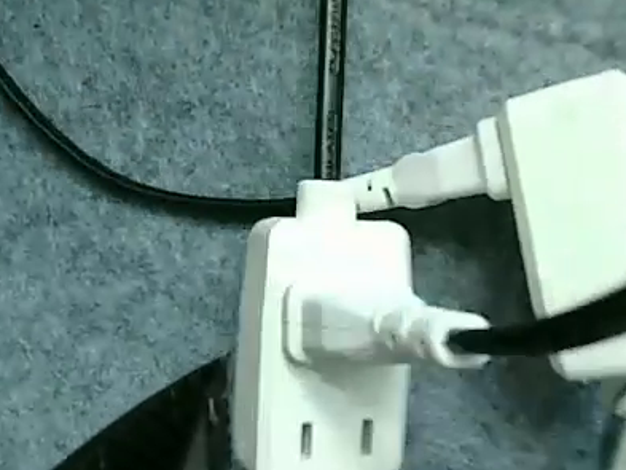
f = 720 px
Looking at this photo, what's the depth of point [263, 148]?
5.9 inches
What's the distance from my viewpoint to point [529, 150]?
4.5 inches
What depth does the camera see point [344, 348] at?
4.6 inches
